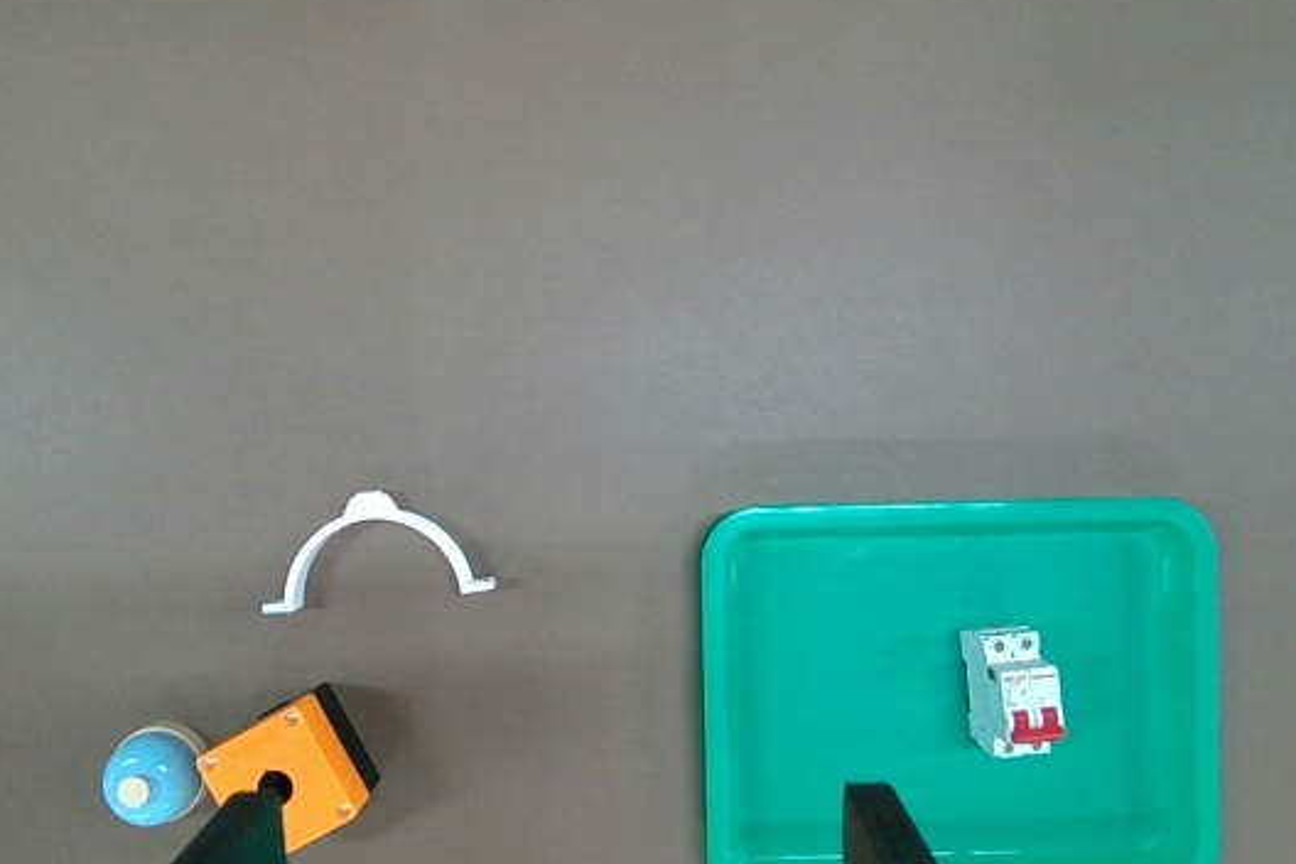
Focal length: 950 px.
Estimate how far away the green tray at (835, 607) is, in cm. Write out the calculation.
Real size ≈ 33.2 cm
Edges: (706, 711), (1219, 699)
Size in the image = √((1219 - 706)² + (711 - 699)²) = 513 px
Depth = focal length × real size / size in the image = 950 × 33.2 / 513 = 61.5 cm
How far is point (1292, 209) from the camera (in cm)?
63.2
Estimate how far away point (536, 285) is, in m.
0.633
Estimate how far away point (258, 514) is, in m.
0.634
